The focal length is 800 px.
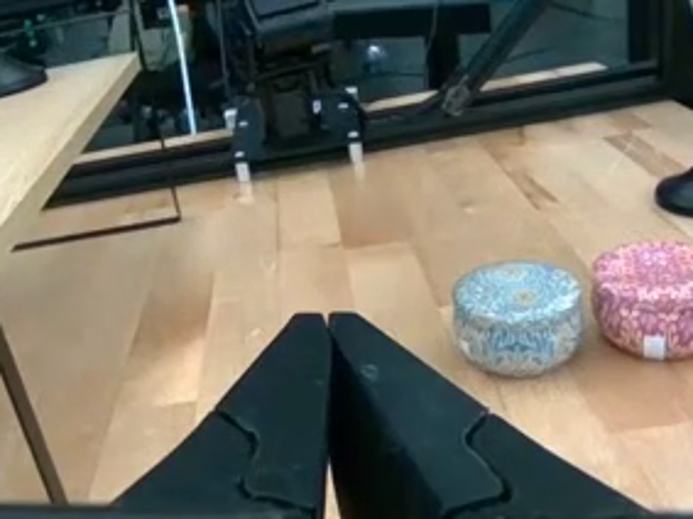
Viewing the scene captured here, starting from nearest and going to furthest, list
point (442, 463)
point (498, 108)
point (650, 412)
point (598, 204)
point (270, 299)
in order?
point (442, 463)
point (650, 412)
point (270, 299)
point (598, 204)
point (498, 108)

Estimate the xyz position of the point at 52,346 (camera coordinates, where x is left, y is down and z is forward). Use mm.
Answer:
(194, 57, 504)

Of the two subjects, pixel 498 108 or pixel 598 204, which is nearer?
pixel 598 204

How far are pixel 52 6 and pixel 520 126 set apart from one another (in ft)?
7.580

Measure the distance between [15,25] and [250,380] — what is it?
2.881 meters

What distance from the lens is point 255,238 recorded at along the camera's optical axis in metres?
0.617

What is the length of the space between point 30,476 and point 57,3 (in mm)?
2578

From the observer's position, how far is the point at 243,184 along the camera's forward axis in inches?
29.06

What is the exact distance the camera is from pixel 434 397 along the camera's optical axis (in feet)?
0.263

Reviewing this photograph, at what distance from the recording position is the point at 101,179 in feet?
2.517

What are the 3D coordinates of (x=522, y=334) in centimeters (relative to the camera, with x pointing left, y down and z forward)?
(-8.2, 3.5, 39.7)

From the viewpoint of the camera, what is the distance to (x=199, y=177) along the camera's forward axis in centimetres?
76.8

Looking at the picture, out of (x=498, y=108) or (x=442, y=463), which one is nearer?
(x=442, y=463)

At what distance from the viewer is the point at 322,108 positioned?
2.480 ft

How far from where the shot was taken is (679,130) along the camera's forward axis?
696mm

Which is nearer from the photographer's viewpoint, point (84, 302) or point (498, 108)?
point (84, 302)

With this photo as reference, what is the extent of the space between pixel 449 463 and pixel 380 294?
1.444ft

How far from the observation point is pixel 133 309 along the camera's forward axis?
1.758 feet

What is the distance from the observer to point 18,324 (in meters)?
0.541

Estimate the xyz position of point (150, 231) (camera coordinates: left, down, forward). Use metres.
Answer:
(0.170, -0.024, 0.666)

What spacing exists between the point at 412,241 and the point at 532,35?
16.00 inches

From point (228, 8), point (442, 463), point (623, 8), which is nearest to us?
point (442, 463)

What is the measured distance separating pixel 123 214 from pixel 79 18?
7.208 feet
